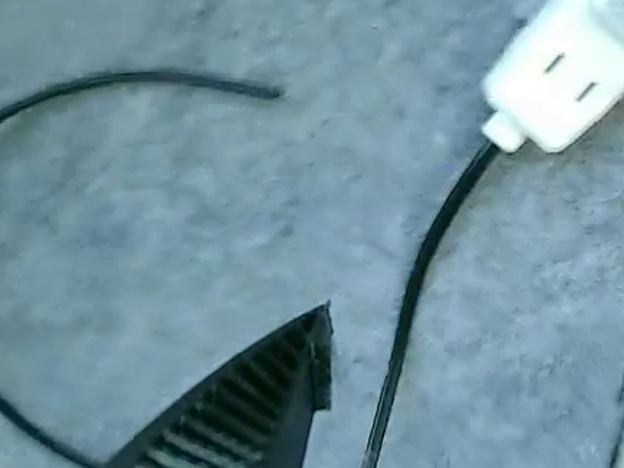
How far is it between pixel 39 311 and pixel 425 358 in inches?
5.66

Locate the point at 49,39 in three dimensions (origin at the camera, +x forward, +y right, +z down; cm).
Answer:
(21.0, -8.0, -6.0)

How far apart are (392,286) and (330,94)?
0.228ft

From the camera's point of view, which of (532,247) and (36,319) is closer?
(532,247)

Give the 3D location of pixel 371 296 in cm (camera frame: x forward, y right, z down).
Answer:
(22.9, 2.1, 2.2)

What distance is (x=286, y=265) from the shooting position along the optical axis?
0.229 meters

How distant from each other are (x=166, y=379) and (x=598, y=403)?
162 millimetres

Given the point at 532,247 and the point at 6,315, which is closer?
the point at 532,247

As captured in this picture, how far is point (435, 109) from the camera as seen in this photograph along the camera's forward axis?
0.200 metres

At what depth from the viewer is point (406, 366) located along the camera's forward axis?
0.238 m

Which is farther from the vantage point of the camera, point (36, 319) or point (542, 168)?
point (36, 319)

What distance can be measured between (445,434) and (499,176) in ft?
0.342

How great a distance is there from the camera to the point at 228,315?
0.790 ft

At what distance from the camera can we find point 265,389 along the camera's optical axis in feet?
0.355

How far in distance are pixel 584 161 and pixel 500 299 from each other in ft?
0.179

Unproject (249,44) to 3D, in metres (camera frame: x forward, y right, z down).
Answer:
(0.201, -0.019, -0.058)

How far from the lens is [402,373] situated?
0.785 feet

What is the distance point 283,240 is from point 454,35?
8.7cm

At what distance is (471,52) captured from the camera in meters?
0.191

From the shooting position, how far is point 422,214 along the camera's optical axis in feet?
0.701

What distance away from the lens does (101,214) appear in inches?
9.13
